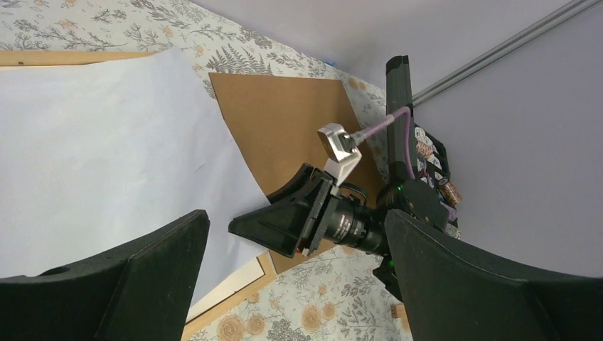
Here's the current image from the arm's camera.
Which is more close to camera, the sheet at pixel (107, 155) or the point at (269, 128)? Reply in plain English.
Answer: Of the sheet at pixel (107, 155) and the point at (269, 128), nearest the camera position is the sheet at pixel (107, 155).
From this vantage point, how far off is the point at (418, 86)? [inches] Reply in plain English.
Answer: The estimated depth of the point at (418, 86) from the camera is 38.5 in.
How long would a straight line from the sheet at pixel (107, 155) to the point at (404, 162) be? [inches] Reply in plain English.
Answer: As the crow flies, the sheet at pixel (107, 155) to the point at (404, 162) is 18.4 in.
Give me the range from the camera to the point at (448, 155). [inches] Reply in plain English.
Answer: Seen from the camera, the point at (448, 155) lies at a depth of 37.2 in.
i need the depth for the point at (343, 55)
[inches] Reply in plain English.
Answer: Along the camera's viewing axis, the point at (343, 55) is 31.3 in out.
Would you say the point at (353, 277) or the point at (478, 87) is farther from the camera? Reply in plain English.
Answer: Of the point at (353, 277) and the point at (478, 87), the one with the larger depth is the point at (478, 87).
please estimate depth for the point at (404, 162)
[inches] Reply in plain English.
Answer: The range from the camera to the point at (404, 162) is 21.5 in.
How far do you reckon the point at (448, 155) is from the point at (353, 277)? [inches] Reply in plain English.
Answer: The straight-line distance between the point at (448, 155) and the point at (353, 277) is 21.8 in.
